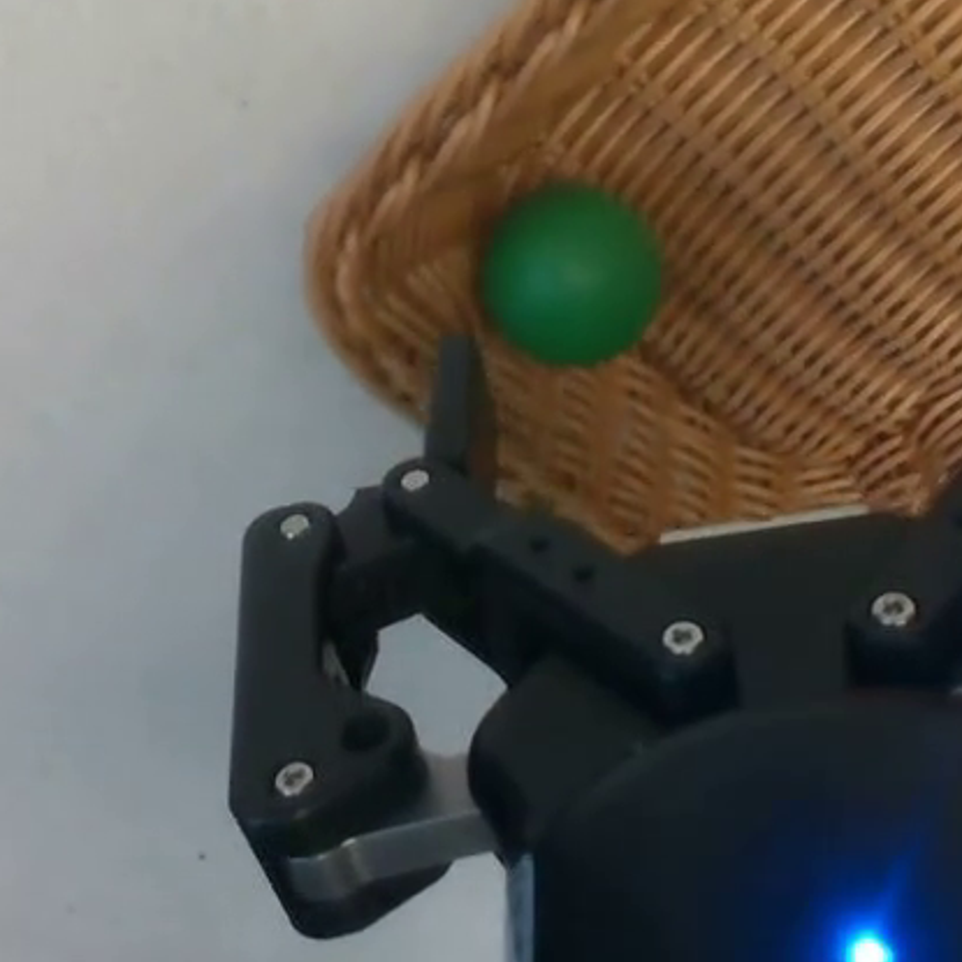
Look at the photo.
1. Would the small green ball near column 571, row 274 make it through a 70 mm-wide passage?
Yes
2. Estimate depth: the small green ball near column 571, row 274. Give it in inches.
13.2 in
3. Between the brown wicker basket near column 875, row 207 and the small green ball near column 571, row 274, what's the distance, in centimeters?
8.0 cm
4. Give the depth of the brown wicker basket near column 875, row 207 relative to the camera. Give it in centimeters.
35.1 cm
